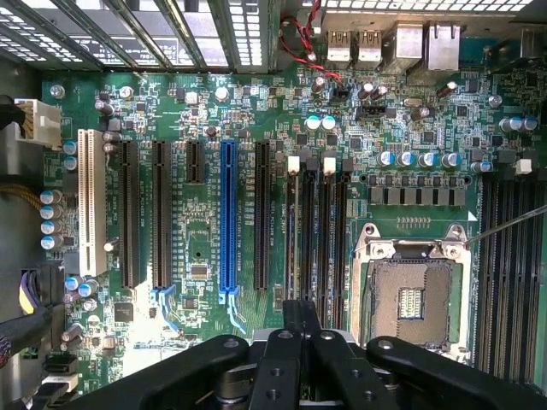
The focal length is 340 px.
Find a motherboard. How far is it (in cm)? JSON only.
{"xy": [225, 196], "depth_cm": 20.3}
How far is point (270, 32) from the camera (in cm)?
15.3
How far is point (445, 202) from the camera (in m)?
0.21
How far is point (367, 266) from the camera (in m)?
0.21
